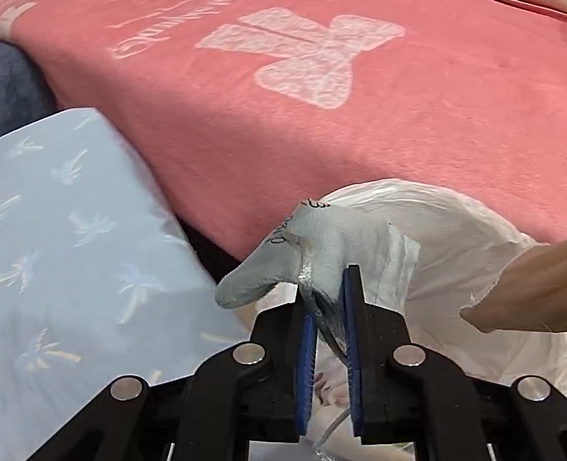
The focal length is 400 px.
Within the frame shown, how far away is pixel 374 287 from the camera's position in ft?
0.44

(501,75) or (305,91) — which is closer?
(305,91)

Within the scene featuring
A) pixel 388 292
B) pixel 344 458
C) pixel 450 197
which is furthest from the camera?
pixel 450 197

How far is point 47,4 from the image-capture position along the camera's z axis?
1.849ft

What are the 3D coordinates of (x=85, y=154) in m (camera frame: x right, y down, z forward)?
(-0.217, -0.074, 0.392)

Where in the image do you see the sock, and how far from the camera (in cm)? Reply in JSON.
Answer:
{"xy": [547, 296], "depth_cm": 13.3}

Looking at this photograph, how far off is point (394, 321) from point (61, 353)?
0.864 ft

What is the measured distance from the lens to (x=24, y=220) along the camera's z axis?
0.33 meters

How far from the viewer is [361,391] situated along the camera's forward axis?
0.07 meters

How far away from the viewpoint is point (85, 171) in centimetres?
37.7

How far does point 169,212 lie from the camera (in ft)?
1.22

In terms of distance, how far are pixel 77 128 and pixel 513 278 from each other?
0.46 meters

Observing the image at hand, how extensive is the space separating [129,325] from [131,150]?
237mm

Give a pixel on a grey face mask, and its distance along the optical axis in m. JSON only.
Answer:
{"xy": [305, 257], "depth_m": 0.112}

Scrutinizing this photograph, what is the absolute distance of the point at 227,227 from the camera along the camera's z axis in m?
0.51

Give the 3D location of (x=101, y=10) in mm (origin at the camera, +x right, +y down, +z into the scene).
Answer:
(-312, -341, 535)

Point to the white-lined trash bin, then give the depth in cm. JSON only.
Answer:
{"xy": [463, 263], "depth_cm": 37.3}

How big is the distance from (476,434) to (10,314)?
1.103ft

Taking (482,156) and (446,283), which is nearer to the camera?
(482,156)

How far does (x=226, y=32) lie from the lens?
48.4 centimetres

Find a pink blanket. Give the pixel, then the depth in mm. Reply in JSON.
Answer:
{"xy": [390, 74], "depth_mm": 442}
